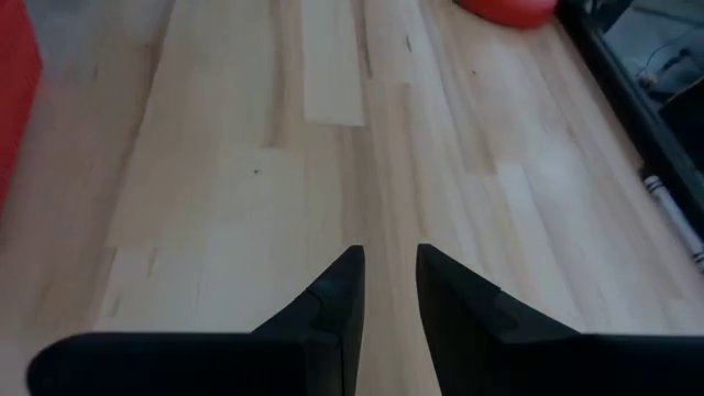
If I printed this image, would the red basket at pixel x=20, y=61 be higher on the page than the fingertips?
Yes.

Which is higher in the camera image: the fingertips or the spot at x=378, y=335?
In the camera image, the fingertips appear higher than the spot at x=378, y=335.

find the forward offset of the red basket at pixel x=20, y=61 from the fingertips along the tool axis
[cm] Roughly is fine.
Still 9 cm.

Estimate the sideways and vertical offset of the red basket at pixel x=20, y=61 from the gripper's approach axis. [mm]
To center the red basket at pixel x=20, y=61 on the tool axis, the gripper moves 176 mm to the left and 59 mm up.

